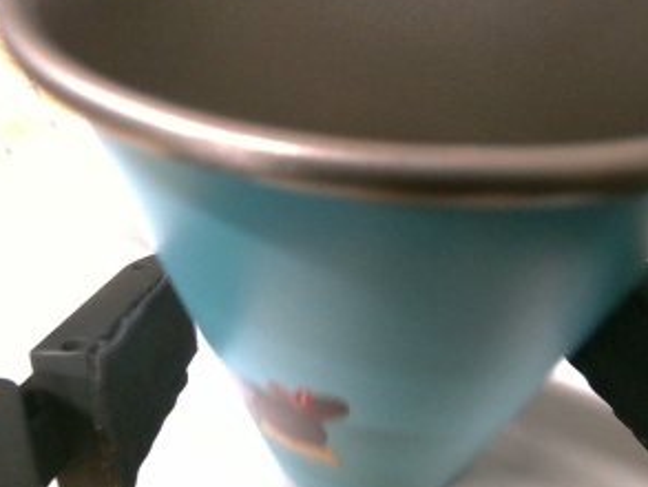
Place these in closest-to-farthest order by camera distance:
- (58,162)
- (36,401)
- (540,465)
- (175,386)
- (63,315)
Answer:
(36,401) → (175,386) → (540,465) → (63,315) → (58,162)

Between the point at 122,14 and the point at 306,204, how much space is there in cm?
5.0

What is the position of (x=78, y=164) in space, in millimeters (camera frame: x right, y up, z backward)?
(-112, 36, -222)

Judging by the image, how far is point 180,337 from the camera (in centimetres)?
8.6

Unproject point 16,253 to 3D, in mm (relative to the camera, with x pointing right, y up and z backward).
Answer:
(-117, -4, -186)

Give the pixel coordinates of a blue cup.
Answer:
(403, 304)

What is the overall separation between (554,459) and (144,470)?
113 millimetres

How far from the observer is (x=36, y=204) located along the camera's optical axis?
20.4 centimetres

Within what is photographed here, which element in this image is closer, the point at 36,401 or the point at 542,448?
the point at 36,401

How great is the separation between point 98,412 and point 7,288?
139 millimetres

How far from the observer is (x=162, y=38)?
71mm

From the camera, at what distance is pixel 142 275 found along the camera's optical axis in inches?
3.19

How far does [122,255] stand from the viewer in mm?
184

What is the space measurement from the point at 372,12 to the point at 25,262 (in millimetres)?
164

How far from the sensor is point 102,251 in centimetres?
18.6

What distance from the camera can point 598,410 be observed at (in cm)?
14.0

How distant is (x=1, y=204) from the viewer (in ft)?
0.671

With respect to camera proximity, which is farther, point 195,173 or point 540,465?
point 540,465
